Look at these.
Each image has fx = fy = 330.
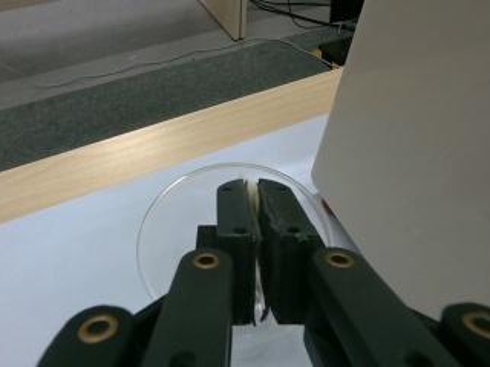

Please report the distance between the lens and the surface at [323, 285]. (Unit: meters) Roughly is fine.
0.07m.
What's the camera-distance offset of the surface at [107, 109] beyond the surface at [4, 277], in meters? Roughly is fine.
1.11m.
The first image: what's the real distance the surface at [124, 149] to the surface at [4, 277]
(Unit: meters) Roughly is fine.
0.14m.
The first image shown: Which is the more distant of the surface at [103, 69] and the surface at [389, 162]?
The surface at [103, 69].
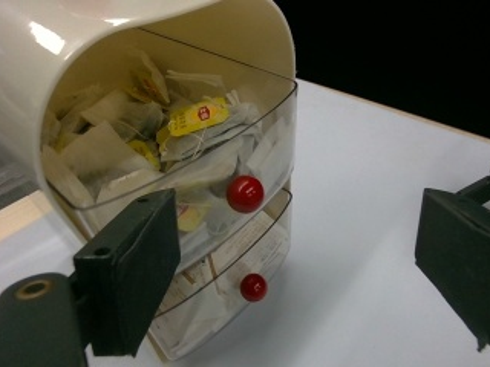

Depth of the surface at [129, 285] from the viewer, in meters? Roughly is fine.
0.07m.
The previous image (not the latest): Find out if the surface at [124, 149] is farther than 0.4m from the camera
No.
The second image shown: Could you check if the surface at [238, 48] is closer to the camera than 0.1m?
No.
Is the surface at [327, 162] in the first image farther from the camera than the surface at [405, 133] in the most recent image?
No.
